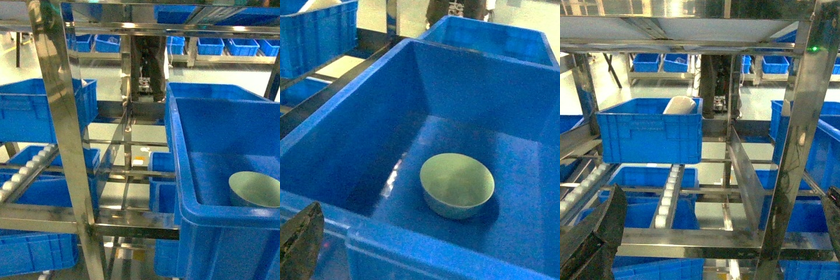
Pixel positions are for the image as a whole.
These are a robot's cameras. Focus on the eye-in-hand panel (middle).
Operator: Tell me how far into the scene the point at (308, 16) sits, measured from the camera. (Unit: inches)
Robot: 30.8 inches
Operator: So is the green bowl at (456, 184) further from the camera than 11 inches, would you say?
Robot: Yes
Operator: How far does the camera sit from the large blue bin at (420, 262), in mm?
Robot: 202 millimetres
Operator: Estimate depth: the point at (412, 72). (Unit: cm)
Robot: 66.3 centimetres
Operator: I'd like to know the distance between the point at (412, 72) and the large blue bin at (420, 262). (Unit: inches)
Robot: 20.4 inches
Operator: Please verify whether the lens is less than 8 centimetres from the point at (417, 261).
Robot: No
